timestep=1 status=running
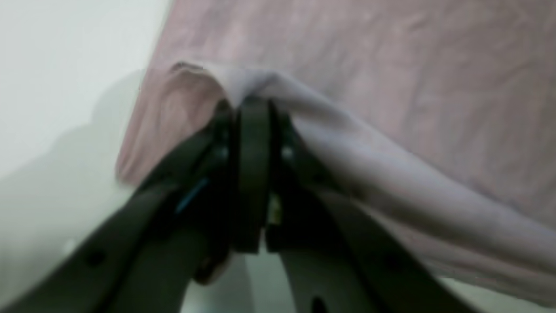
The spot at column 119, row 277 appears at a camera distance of 5.8 centimeters.
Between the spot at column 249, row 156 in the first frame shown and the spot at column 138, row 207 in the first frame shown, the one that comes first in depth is the spot at column 138, row 207 in the first frame shown.
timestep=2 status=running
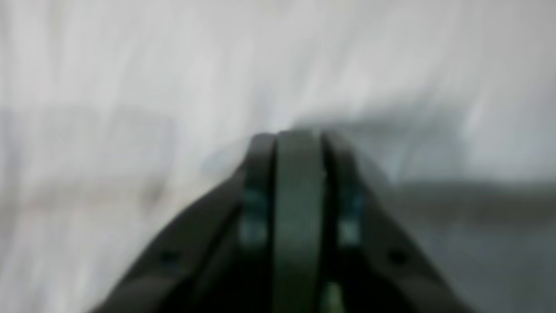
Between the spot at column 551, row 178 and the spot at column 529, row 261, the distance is 2.2 centimeters.
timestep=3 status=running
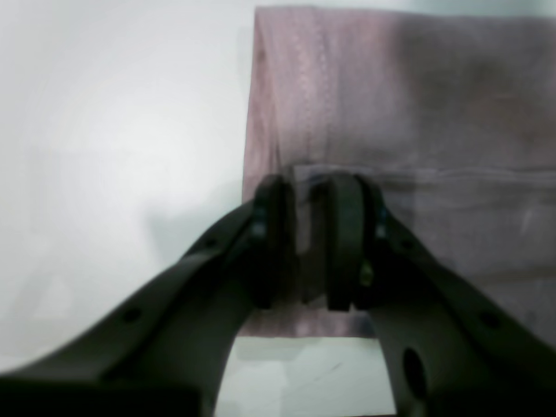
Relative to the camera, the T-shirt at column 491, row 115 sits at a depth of 12.2 centimeters.
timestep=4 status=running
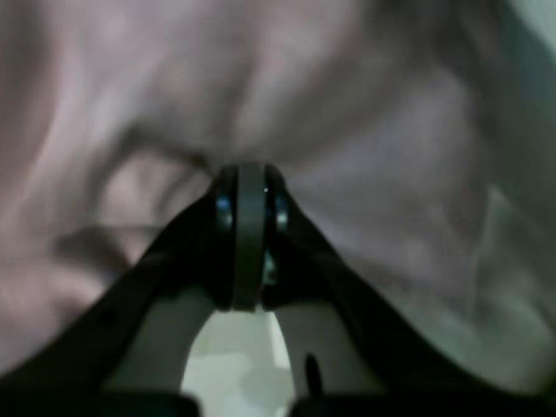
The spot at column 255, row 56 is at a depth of 15.0 centimeters.
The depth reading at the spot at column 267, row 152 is 15.5 centimeters.
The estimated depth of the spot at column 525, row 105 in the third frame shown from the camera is 11.9 centimeters.
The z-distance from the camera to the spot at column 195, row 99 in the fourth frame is 14.8 centimeters.
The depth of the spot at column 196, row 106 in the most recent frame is 14.8 centimeters.
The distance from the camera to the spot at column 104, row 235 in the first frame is 6.5 centimeters.
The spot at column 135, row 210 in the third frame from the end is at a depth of 15.3 centimeters.
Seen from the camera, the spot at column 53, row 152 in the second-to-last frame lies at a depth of 14.3 centimeters.
